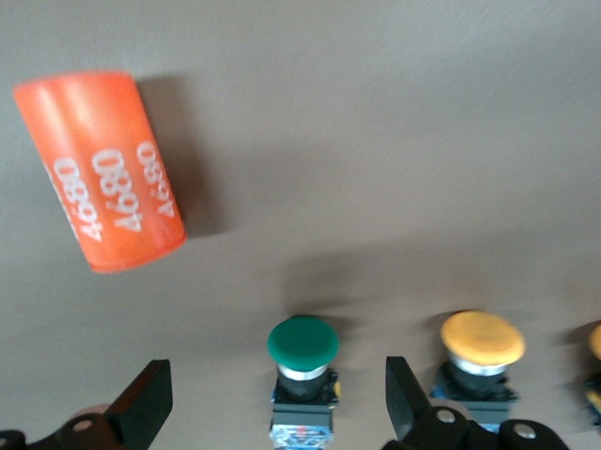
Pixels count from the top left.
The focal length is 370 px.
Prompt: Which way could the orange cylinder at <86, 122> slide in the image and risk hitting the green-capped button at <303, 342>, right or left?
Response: Right

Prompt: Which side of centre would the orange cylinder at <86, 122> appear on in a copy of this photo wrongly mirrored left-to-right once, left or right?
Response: Right

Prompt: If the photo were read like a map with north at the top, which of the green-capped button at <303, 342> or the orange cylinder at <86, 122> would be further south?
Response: The green-capped button

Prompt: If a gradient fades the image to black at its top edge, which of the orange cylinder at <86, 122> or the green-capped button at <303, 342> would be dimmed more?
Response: The orange cylinder

